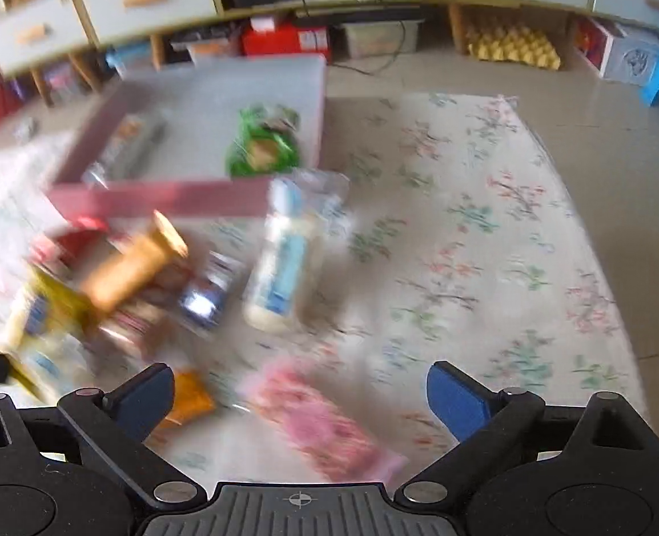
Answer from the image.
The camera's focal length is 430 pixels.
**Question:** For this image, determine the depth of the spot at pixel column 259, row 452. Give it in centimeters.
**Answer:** Close to 23.9 centimeters.

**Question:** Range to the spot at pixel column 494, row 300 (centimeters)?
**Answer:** Around 28.6 centimeters.

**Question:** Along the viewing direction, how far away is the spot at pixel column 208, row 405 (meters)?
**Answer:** Estimated at 0.249 meters.

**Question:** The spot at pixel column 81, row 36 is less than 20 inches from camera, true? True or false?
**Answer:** false

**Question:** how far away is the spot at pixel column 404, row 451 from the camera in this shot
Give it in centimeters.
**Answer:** It's roughly 23.4 centimeters from the lens.

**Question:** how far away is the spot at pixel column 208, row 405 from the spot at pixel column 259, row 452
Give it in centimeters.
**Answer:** Straight line: 4.3 centimeters.

